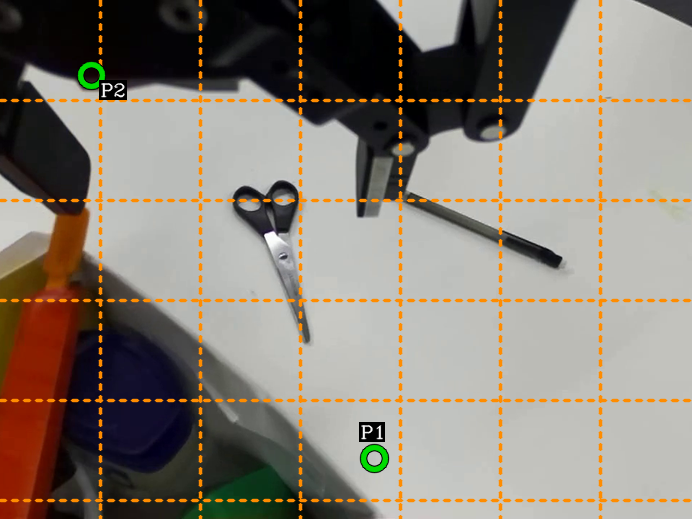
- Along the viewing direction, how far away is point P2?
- About 8.4 cm
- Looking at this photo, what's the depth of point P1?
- About 25.9 cm
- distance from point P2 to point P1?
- About 22.9 cm
